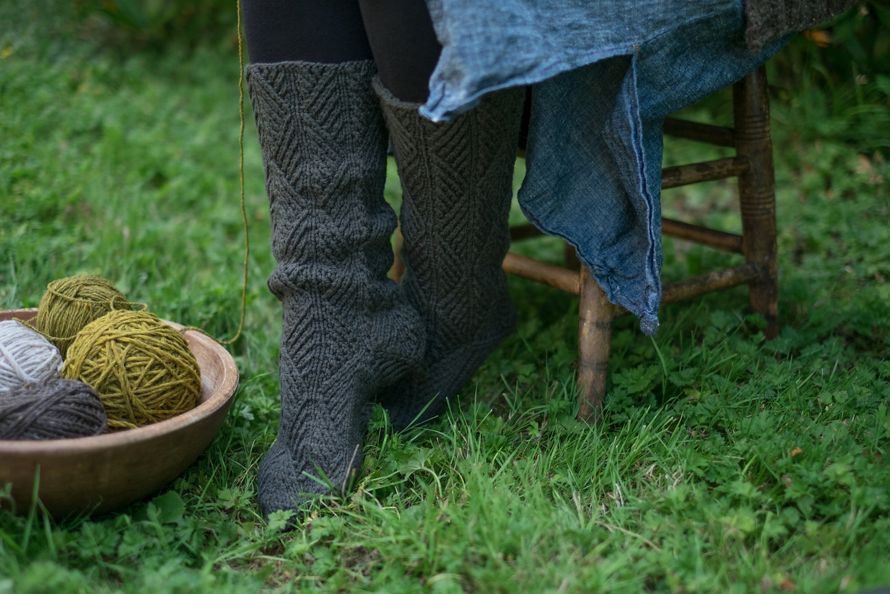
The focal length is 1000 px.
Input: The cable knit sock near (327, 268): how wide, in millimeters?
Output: The cable knit sock near (327, 268): about 106 mm.
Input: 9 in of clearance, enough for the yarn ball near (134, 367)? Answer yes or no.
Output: yes
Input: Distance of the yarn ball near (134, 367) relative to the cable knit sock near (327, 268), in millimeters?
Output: Roughly 188 mm in a straight line.
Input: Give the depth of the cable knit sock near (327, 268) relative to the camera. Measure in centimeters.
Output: About 90.7 cm from the camera.
